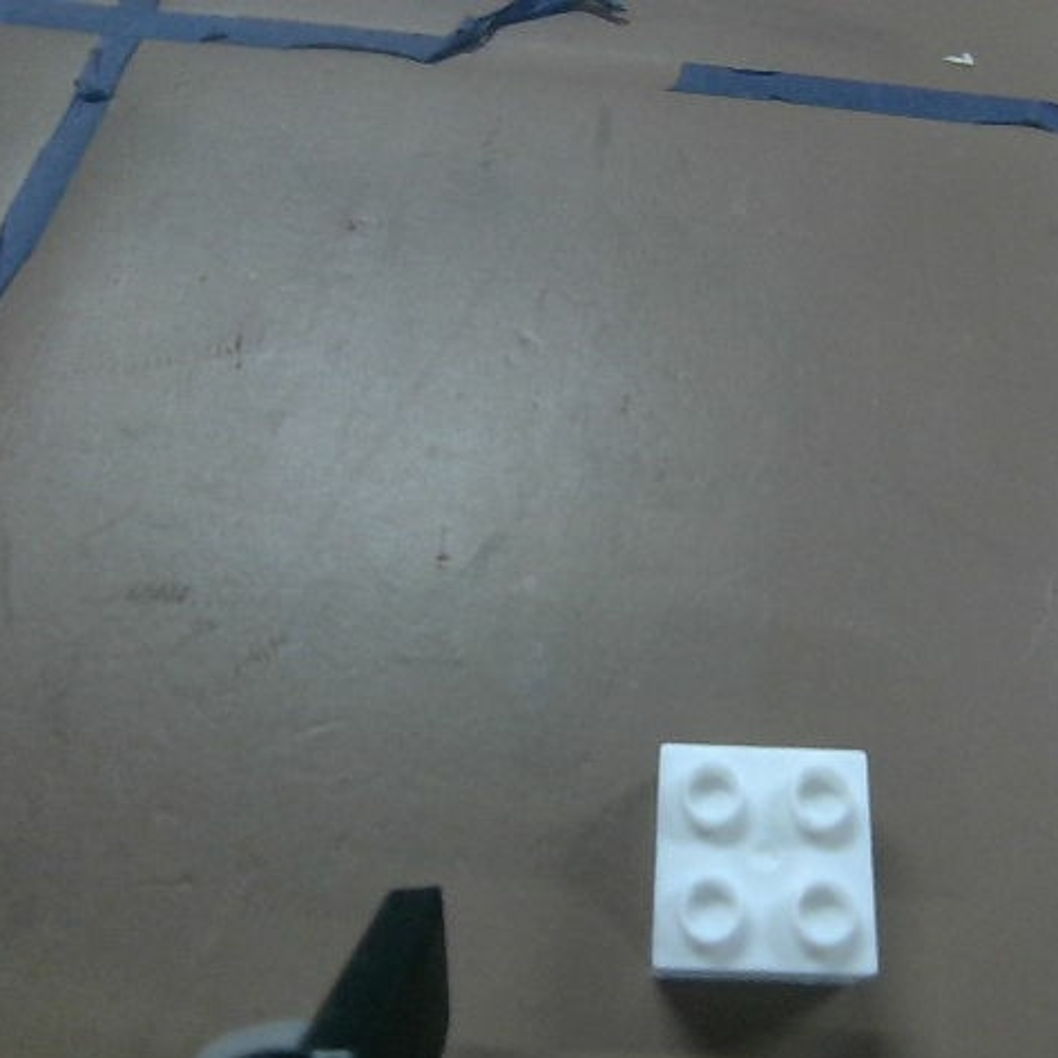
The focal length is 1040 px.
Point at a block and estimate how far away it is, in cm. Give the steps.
Location: (766, 898)
Endpoints: (763, 979), (771, 749)
Size in the image = sqrt((771 - 763)^2 + (979 - 749)^2) = 230 px
Real size ≈ 3.2 cm
Depth = focal length * real size / size in the image = 1040 * 3.2 / 230 = 14.5 cm
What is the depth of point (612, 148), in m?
0.24
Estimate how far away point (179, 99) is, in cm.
24.3
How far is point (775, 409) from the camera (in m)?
0.21
